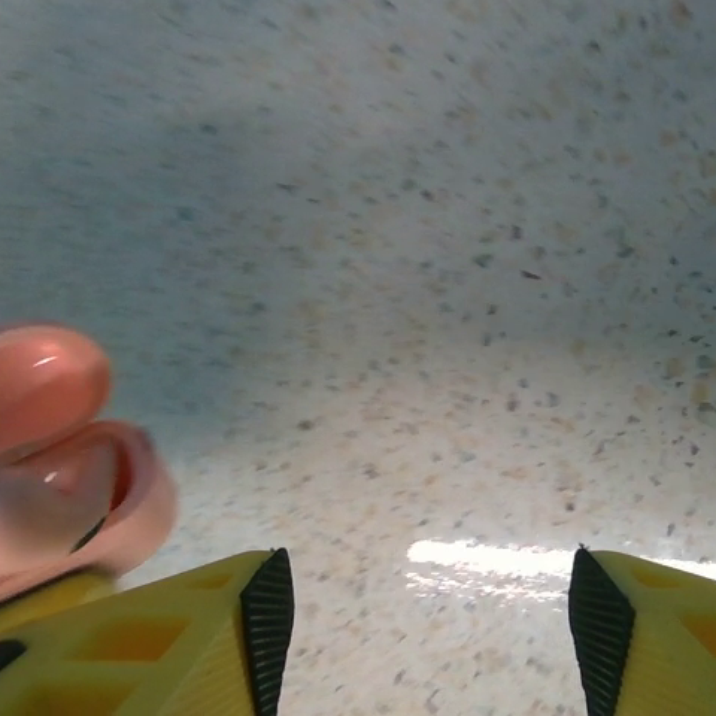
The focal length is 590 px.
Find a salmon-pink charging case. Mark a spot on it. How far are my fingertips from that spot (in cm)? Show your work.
Where the fingertips would meet: pixel (429, 580), depth ≈ 9.3 cm
Salmon-pink charging case: pixel (66, 492), depth ≈ 9.8 cm
Ahead = object depth − fingertip depth = 9.8 − 9.3 = 0.5 cm
Right of the fingertips ≈ -6.1 cm
Down from the fingertips ≈ -1.3 cm
Total distance = √(ahead² + right² + down²) = √(0.5² + (-6.1)² + (-1.3)²) = 6.3 cm
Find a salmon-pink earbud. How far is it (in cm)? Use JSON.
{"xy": [36, 513], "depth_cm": 8.9}
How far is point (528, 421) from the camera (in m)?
0.14
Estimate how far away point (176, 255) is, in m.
0.18
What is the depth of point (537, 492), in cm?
13.9
